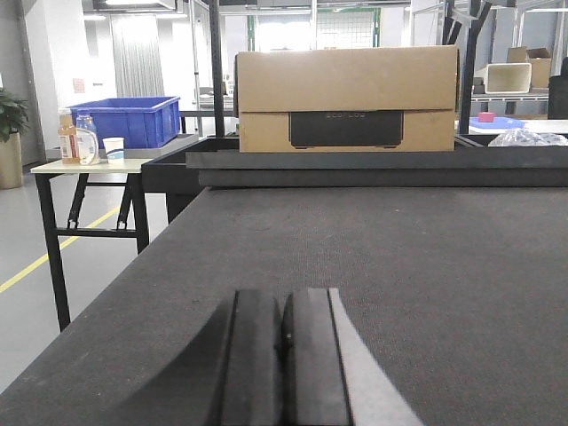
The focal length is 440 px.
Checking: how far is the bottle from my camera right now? Approximately 1.54 m.
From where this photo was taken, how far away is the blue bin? Approximately 1.54 m.
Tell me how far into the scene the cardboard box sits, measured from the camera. Approximately 0.95 m.
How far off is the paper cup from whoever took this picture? Approximately 1.46 m.
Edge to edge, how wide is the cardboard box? Approximately 0.22 m.
